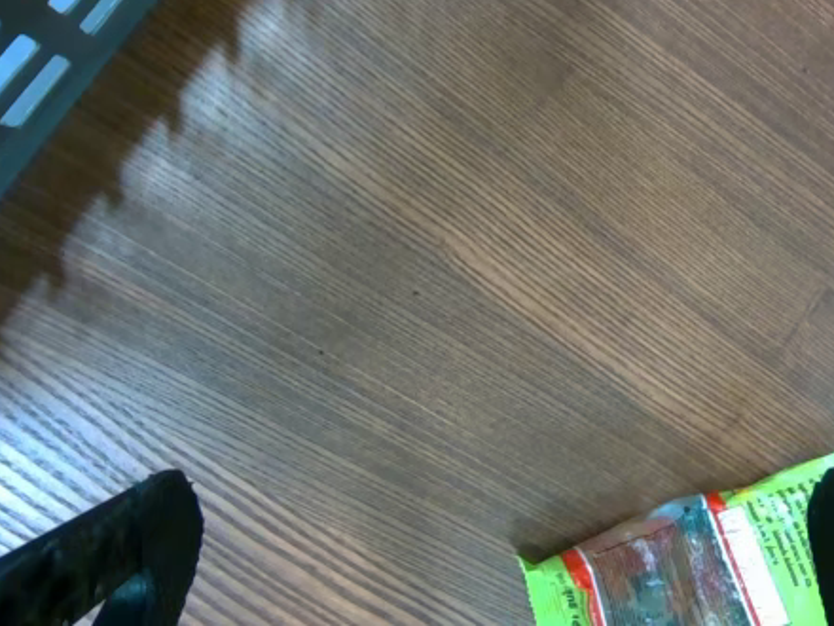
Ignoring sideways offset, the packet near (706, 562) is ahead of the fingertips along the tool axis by 0.118 m.
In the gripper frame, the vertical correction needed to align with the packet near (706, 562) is 0.155 m down.
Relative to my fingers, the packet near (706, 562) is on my right.
